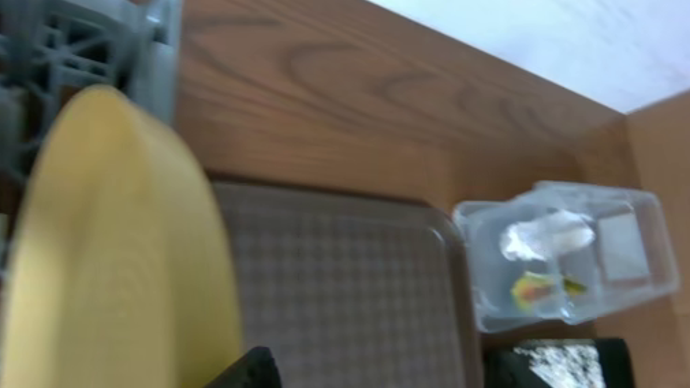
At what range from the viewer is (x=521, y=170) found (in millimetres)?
579

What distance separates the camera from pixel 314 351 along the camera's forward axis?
0.33 meters

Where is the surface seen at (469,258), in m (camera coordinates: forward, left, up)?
(0.453, -0.130, -0.068)

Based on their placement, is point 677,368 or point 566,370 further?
point 677,368

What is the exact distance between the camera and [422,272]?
1.383 ft

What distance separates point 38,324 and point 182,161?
0.445 feet

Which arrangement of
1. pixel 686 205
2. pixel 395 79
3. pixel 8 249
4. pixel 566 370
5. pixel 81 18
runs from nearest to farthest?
pixel 8 249 → pixel 81 18 → pixel 395 79 → pixel 566 370 → pixel 686 205

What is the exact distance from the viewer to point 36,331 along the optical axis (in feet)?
0.67

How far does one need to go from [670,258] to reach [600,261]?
91 millimetres

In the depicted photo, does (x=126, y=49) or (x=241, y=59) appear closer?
(x=126, y=49)

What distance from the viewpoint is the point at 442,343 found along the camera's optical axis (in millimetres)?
410

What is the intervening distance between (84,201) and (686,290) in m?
0.91

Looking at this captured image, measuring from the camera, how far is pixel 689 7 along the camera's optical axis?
1.780ft

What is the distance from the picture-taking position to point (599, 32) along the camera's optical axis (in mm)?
580

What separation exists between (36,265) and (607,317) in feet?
2.21

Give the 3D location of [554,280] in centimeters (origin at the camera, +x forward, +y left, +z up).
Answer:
(49.7, -24.5, -10.2)

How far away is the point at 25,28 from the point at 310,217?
0.21 m

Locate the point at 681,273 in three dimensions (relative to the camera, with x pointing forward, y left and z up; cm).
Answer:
(74.2, -60.7, -14.4)

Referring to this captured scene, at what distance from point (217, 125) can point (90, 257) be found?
176 millimetres

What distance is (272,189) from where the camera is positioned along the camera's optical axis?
34.7cm

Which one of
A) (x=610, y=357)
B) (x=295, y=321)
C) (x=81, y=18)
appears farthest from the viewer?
(x=610, y=357)

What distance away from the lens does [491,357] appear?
442 millimetres

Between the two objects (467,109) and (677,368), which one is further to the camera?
(677,368)
